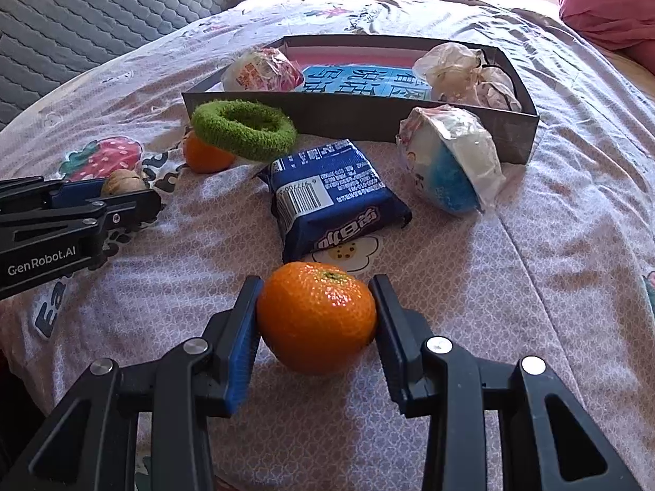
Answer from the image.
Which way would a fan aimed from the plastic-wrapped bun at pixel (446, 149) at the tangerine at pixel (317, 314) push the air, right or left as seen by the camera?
left
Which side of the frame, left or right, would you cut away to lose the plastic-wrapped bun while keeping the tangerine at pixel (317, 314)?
right
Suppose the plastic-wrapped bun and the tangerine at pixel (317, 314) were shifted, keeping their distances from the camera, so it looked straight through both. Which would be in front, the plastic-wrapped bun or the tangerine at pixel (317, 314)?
the tangerine
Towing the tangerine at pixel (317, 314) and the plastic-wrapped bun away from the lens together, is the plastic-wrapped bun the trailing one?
no
